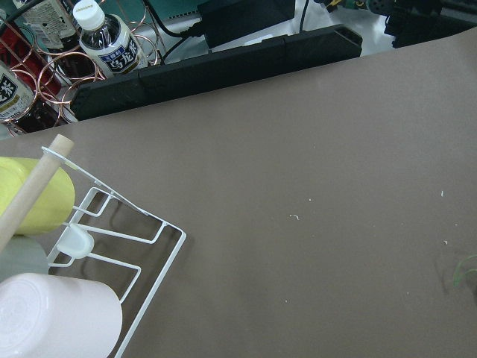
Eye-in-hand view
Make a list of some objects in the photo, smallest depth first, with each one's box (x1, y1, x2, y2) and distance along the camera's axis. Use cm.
1. white cup: [0, 273, 122, 358]; 22.4 cm
2. white wire rack: [42, 147, 186, 358]; 24.1 cm
3. yellow cup: [0, 157, 75, 235]; 31.3 cm
4. bottle with white cap: [73, 0, 148, 78]; 40.4 cm
5. dark glass bottle: [0, 62, 66, 133]; 46.0 cm
6. dark glass bottle: [13, 0, 95, 78]; 46.7 cm
7. copper wire basket: [0, 0, 165, 136]; 47.4 cm
8. black power adapter: [198, 0, 295, 48]; 57.5 cm

